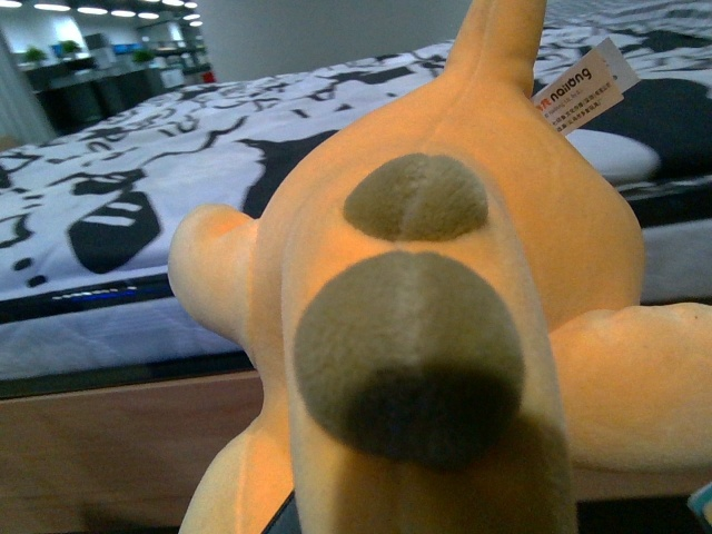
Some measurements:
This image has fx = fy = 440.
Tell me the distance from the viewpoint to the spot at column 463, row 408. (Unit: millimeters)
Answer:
68 mm, roughly.
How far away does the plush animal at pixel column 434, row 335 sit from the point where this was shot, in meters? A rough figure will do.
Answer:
Close to 0.07 m.
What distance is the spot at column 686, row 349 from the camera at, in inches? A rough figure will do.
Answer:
4 in, roughly.
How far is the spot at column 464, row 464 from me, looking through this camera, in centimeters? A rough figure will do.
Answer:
7 cm.
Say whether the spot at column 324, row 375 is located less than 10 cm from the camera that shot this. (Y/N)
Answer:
Y
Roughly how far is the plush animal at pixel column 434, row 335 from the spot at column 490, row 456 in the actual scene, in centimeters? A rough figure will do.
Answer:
approx 2 cm
